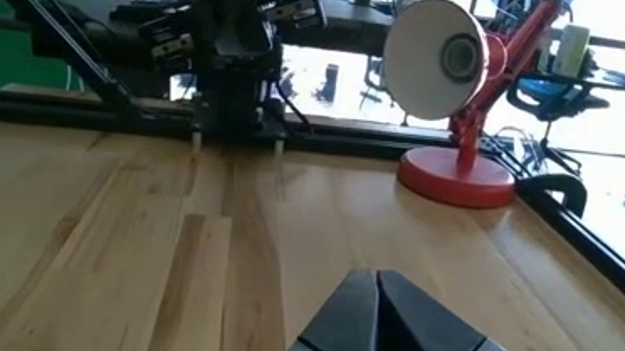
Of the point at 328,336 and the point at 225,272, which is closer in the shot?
the point at 328,336

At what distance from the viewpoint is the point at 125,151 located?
2.200 ft

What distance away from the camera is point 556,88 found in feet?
9.87

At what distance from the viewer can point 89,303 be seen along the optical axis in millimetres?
384

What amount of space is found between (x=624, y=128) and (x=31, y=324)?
422.7 cm

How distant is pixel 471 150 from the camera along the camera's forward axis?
2.293 feet

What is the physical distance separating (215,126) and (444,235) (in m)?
0.34

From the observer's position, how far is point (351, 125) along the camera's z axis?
85.3 cm

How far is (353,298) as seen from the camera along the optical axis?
0.09 m

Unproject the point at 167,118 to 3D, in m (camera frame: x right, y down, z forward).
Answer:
(-0.195, -0.076, 0.739)

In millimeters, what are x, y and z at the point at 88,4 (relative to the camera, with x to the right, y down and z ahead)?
(-490, -374, 1212)

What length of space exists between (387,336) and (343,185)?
22.67 inches

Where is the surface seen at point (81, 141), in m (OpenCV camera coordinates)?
(-0.286, -0.041, 0.681)

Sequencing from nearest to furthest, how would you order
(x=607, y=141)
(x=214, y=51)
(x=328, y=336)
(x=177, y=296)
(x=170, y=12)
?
1. (x=328, y=336)
2. (x=177, y=296)
3. (x=214, y=51)
4. (x=170, y=12)
5. (x=607, y=141)

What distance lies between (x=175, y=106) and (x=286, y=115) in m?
0.17

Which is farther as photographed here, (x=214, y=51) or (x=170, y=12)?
(x=170, y=12)

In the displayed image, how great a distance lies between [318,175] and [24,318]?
0.39 m

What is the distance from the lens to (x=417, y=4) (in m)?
0.58

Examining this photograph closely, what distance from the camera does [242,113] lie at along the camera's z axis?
72.8 centimetres

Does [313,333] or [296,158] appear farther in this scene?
[296,158]

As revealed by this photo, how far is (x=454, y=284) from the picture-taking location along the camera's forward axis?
475 millimetres

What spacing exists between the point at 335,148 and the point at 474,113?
20.0 cm

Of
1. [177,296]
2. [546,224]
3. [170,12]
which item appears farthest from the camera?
[546,224]
